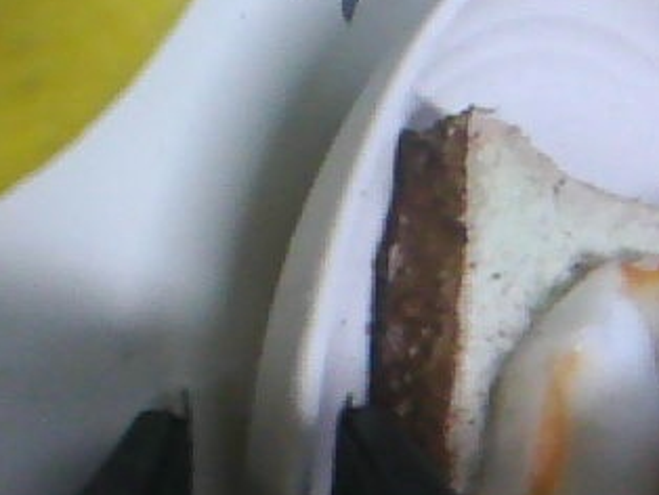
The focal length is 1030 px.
what is distance of the fried egg at (x=613, y=416) to the camera
Tell me briefly. Answer: Its depth is about 6.1 inches.
what is distance of pixel (x=357, y=26) to the camera
Tell me briefly. Answer: Its depth is about 6.6 inches.
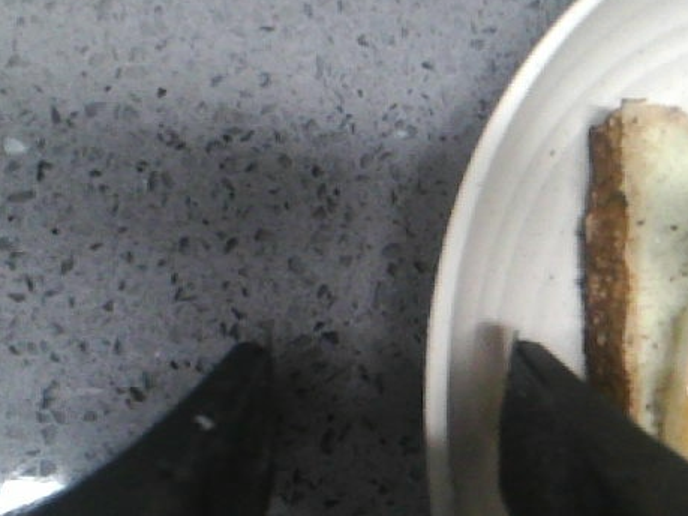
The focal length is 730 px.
what is distance of the bench at (x=173, y=120) to the camera
Tell me briefly. Answer: Its depth is about 5.2 inches.
what is distance of pixel (x=341, y=284) to the camera
Tell me briefly. Answer: Its depth is about 5.3 inches.
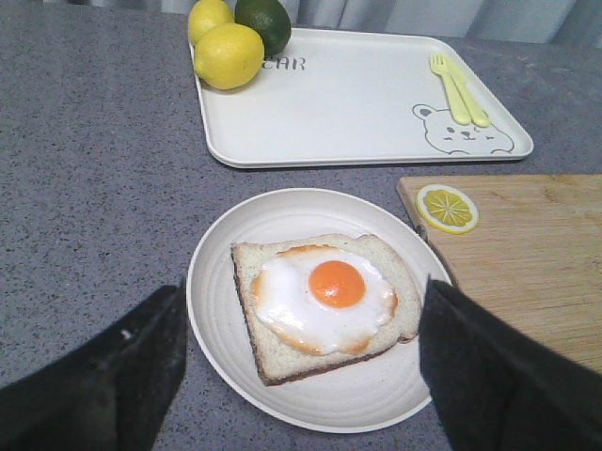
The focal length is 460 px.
what is distance of the sandwich at (x=324, y=301) to the camera
Tell me briefly. Answer: Its depth is about 12.8 inches.
what is distance of the plate at (x=216, y=310) to the camera
Tell me briefly. Answer: Its depth is about 12.9 inches.
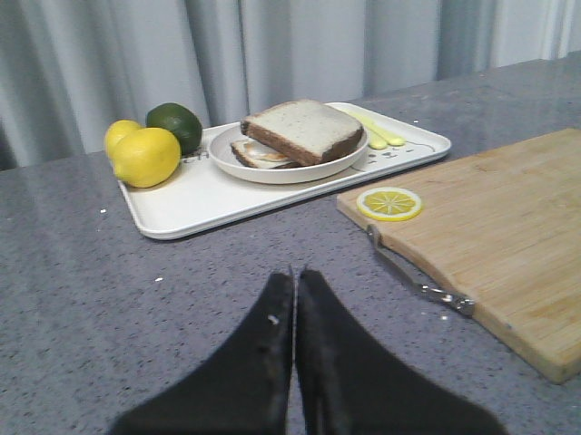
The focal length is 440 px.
what is distance of the lemon slice at (x=390, y=203) to the camera
Tell me briefly. Answer: Its depth is about 16.0 inches.
what is distance of the bread at (x=303, y=129) to the camera
Tell me briefly. Answer: Its depth is about 20.3 inches.
